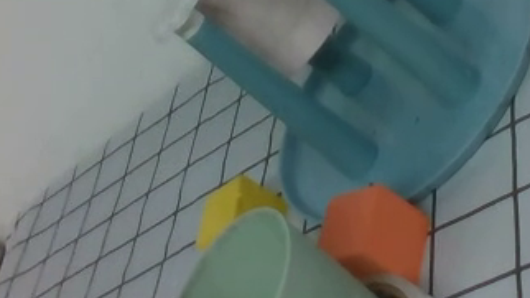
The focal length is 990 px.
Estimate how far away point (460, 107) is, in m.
0.45
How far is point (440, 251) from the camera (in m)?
0.42
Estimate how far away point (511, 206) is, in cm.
40.2
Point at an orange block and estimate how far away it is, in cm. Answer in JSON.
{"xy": [374, 234], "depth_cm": 40.5}
